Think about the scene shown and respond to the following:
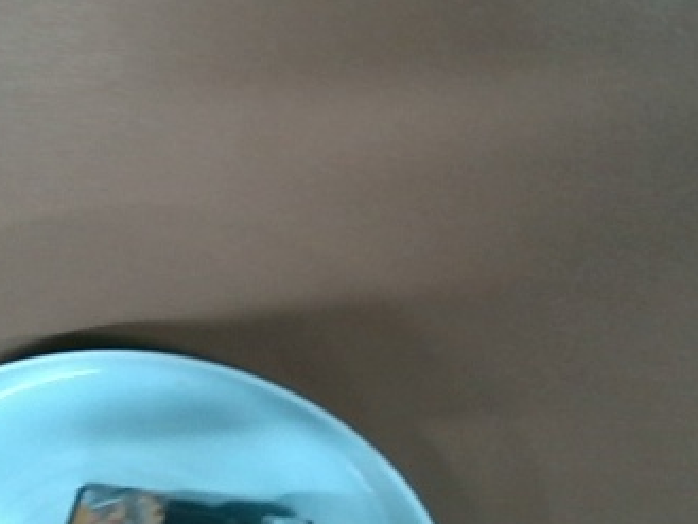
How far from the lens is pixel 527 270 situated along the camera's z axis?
0.221 metres

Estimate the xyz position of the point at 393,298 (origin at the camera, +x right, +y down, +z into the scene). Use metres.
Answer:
(0.011, 0.010, 0.219)

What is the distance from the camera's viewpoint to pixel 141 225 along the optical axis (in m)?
0.206

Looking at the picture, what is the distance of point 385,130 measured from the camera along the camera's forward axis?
8.11 inches

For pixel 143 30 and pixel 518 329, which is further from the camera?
pixel 518 329

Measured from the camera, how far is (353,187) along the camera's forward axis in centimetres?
20.9

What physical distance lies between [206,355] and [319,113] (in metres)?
0.071

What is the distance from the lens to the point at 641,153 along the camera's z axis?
8.44 inches

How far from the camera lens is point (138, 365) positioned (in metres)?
0.205

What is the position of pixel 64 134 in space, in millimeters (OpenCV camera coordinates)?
(-70, -31, 198)

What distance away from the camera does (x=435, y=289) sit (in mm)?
219

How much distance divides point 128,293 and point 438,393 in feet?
0.289

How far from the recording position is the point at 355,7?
7.75 inches

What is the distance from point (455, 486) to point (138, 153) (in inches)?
5.04

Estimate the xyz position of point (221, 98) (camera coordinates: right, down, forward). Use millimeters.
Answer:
(-31, -40, 200)

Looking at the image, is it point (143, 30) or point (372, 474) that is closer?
point (143, 30)

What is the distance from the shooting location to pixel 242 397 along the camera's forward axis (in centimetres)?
21.3

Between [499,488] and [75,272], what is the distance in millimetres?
133

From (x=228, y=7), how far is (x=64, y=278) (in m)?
0.080

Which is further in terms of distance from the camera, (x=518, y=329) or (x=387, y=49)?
(x=518, y=329)

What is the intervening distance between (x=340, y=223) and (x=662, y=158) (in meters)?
0.084
